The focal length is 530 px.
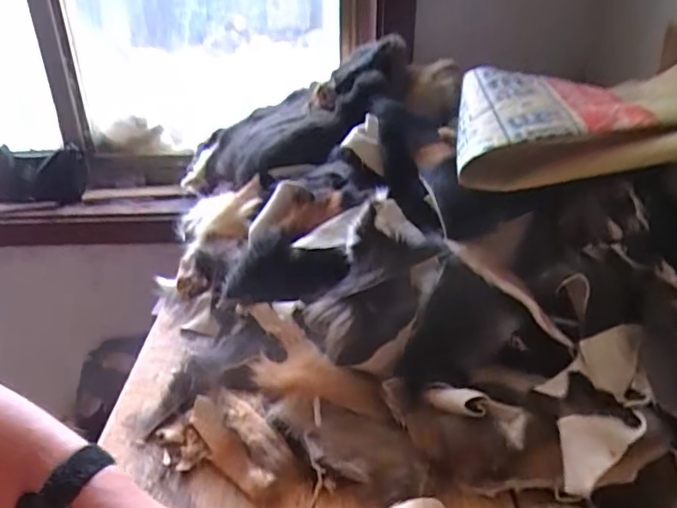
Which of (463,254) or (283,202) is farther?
(283,202)

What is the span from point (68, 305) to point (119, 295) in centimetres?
12.9

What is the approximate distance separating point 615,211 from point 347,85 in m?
0.439

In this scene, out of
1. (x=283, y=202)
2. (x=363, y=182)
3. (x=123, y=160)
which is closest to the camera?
(x=283, y=202)

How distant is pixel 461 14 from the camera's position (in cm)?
94.7

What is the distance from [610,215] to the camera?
50.9 centimetres

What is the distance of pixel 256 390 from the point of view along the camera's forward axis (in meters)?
0.523

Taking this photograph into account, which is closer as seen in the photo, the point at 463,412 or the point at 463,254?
the point at 463,412

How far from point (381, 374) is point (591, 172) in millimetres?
279

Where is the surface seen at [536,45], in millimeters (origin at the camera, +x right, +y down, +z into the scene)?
(412, -436, 1132)

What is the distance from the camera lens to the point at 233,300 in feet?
1.954

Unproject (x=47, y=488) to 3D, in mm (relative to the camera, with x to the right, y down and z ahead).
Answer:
(-176, 142, 310)

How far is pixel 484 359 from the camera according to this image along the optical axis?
1.634 feet

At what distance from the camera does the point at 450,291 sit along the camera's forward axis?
53.3 cm

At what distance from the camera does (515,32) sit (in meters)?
1.074

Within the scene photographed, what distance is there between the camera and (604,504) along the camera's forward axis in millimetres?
443

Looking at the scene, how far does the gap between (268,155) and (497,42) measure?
56.9cm

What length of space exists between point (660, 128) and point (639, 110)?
4.5 centimetres

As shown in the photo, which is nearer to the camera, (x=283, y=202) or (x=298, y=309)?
(x=298, y=309)

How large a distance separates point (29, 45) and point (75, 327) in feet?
2.033

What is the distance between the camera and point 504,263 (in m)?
0.557

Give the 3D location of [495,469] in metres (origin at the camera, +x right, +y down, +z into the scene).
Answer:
(0.133, 0.184, 0.461)

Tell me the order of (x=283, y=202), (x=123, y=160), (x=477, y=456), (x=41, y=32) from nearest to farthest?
(x=477, y=456)
(x=283, y=202)
(x=41, y=32)
(x=123, y=160)
